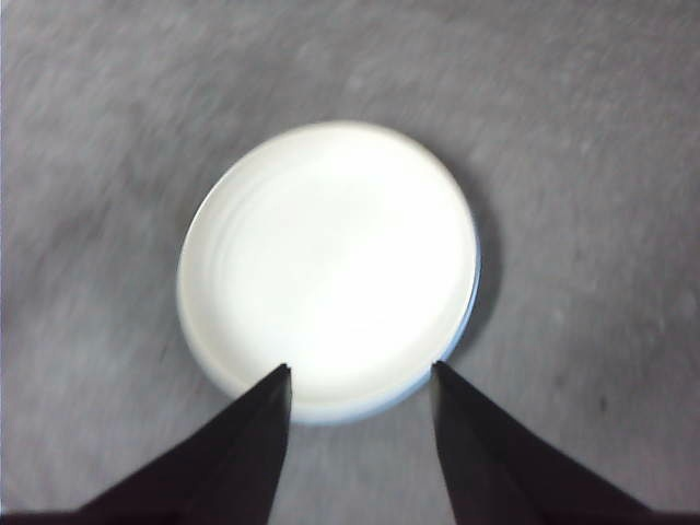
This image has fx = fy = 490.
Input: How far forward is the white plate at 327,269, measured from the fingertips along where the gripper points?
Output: Around 0.217 m to go.
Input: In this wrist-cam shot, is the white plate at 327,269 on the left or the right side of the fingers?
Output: Left, as far as I can tell.
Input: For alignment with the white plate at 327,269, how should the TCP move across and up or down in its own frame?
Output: Move 0.022 m left and 0.059 m down.
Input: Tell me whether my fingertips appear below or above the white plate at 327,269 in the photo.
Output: In the photo, the fingertips are below the white plate at 327,269.
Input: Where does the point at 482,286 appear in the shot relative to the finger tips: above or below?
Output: In the shot, the point at 482,286 is above the finger tips.
